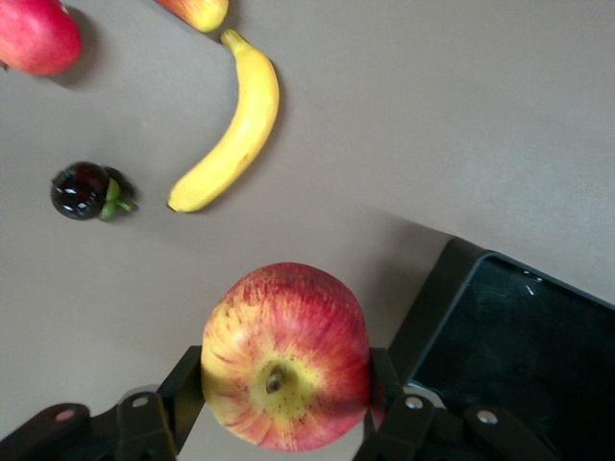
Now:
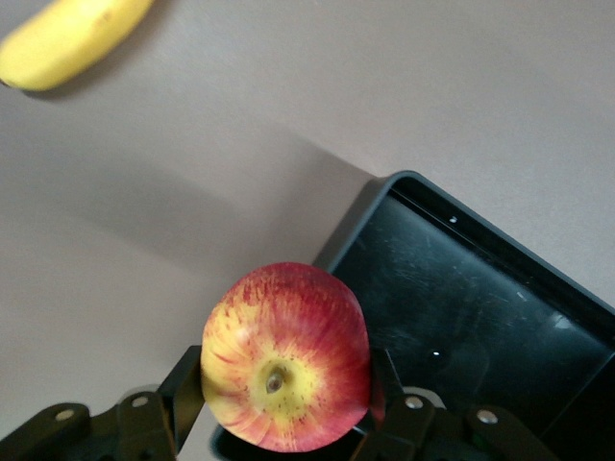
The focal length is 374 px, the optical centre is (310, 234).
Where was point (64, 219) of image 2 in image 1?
[216, 296]
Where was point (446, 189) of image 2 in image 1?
[514, 237]
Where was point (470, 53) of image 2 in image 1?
[521, 129]
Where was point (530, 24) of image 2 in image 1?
[571, 98]
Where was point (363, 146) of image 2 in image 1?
[441, 213]
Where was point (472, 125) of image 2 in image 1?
[530, 184]
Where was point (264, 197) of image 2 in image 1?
[366, 262]
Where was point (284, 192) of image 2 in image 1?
[381, 257]
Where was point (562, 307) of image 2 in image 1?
out of view
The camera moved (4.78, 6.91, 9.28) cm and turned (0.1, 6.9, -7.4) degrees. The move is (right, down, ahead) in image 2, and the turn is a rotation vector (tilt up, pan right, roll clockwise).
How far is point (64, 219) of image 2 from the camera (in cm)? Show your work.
Match in image 1: (216, 296)
Lens distortion: small
Corrected for the turn = (216, 296) rotated by (-0.1, -6.9, 7.4) degrees = (159, 283)
Shift in x = 159 - 64 = 95 px
Pixels from centre = 159 - 310 = -151 px
Depth = (focal length · move right - pixels from centre · move ahead) / shift = (374 · 4.78 - (-151) · 9.28) / 95 = (1787.72 - (-1401.28)) / 95 = 3189 / 95 = 33.6 cm
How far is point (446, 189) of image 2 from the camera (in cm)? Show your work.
Match in image 1: (514, 237)
Lens distortion: small
Corrected for the turn = (514, 237) rotated by (-0.1, -6.9, 7.4) degrees = (457, 259)
Shift in y = 259 - 189 = 70 px
Pixels from centre = 259 - 234 = 25 px
Depth = (focal length · move down - pixels from centre · move ahead) / shift = (374 · 6.91 - 25 · 9.28) / 70 = (2584.34 - 232) / 70 = 2352.34 / 70 = 33.6 cm
